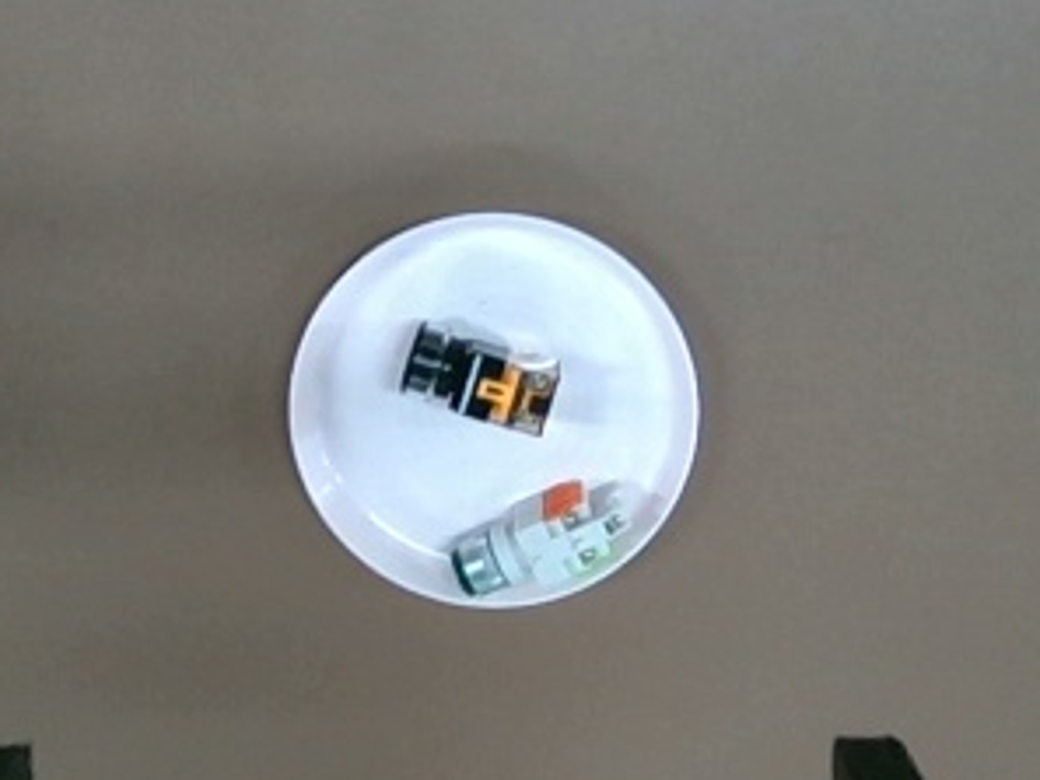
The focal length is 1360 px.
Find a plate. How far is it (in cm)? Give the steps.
Position in the image: (400, 477)
Opposite edges: (288, 410), (698, 410)
Apparent size = 698 - 288 = 410 px
Real size ≈ 18.7 cm
Depth = focal length · real size / apparent size = 1360 · 18.7 / 410 = 62.0 cm
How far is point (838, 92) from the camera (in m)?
0.60
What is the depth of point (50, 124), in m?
0.61
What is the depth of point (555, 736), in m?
0.66
